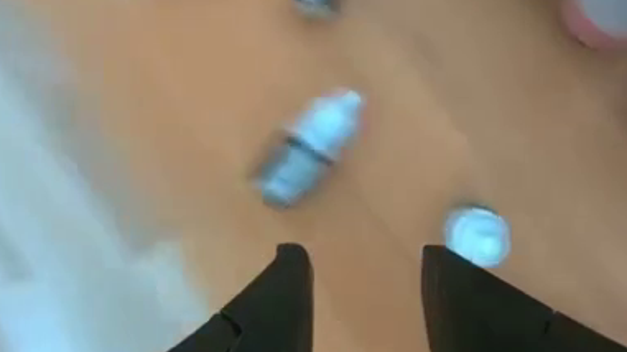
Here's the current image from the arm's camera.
Does the TCP fall short of the small food coloring bottles @ [305, 148] after 2 inches along its heading? Write 1 for yes and 0 for no.

1

